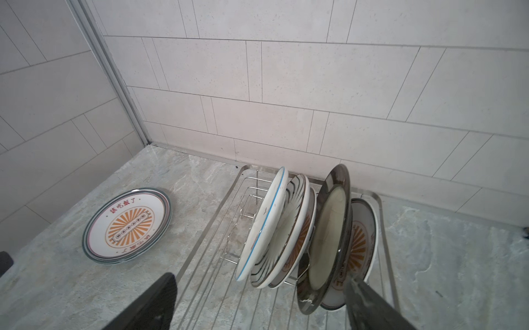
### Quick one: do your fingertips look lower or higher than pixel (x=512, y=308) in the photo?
Higher

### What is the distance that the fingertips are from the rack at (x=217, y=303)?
Approx. 326 millimeters

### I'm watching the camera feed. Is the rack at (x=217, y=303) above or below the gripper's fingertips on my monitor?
Below

